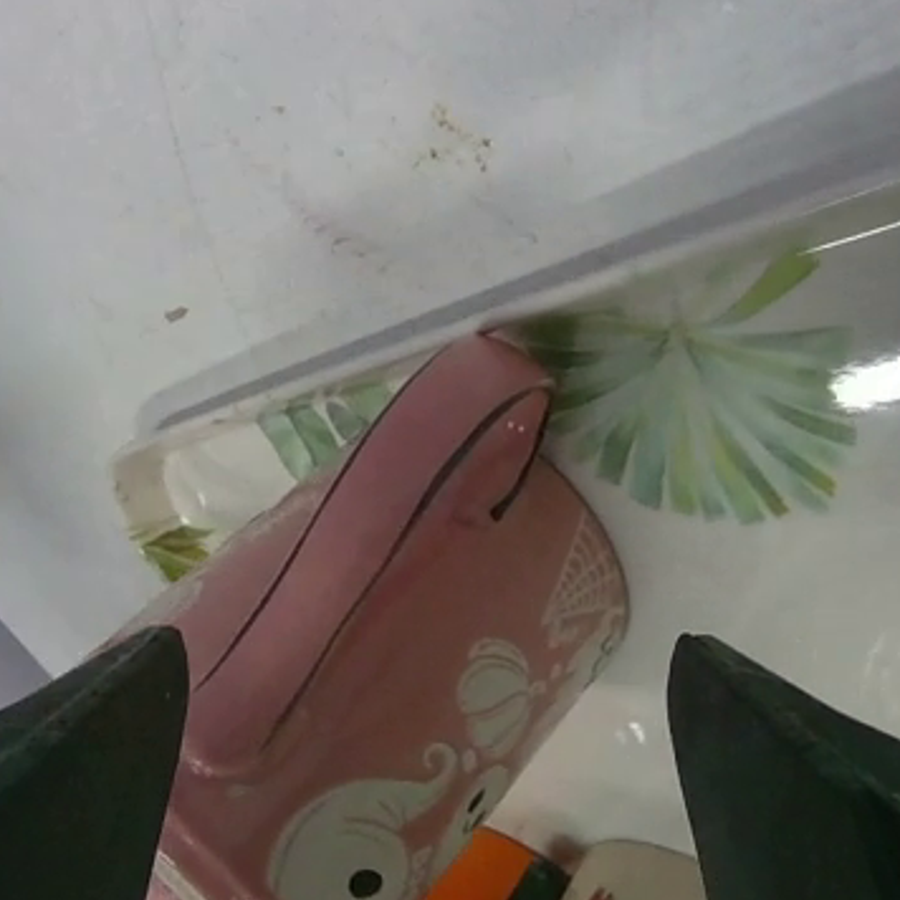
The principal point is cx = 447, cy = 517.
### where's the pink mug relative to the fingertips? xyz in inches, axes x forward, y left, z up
(1.6, 0.2, 0.0)

